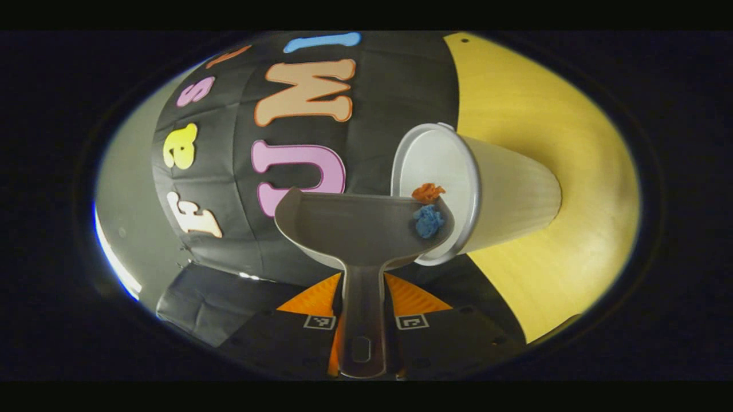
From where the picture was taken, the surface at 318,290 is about 102mm away.
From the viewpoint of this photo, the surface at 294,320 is 63mm away.
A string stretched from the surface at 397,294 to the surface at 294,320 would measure 62mm.
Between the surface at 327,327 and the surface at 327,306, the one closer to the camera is the surface at 327,327.
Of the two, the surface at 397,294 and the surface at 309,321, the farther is the surface at 397,294.
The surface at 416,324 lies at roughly 61mm from the camera.
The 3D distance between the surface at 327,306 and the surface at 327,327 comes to 21mm.
